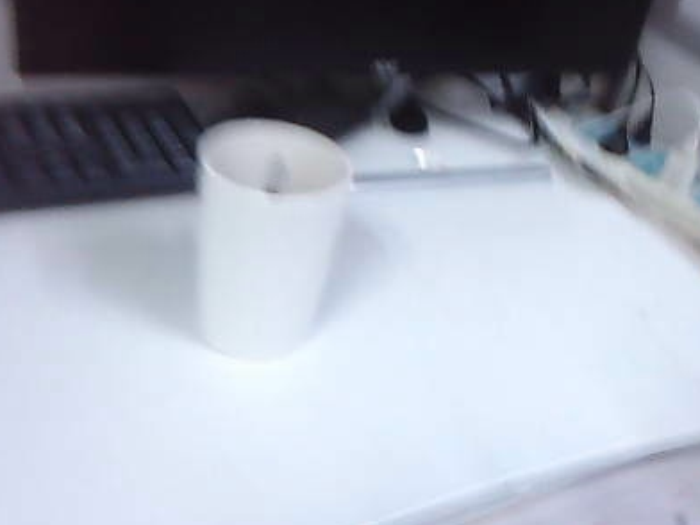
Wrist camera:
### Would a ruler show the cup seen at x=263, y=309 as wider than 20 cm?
Nope

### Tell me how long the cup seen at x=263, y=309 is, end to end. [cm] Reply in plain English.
Roughly 14.0 cm.

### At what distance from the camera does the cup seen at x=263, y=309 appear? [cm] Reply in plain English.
About 46.1 cm.

